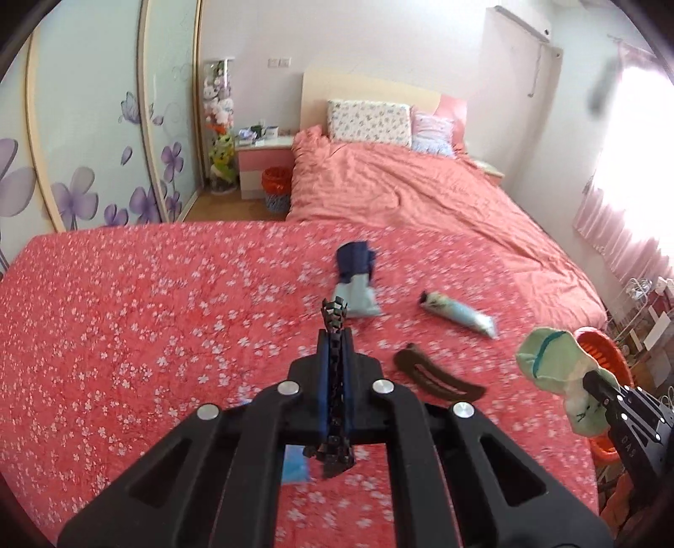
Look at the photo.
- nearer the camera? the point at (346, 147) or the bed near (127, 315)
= bed near (127, 315)
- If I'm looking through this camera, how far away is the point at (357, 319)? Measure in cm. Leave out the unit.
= 29
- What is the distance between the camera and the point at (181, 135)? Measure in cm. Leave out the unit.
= 144
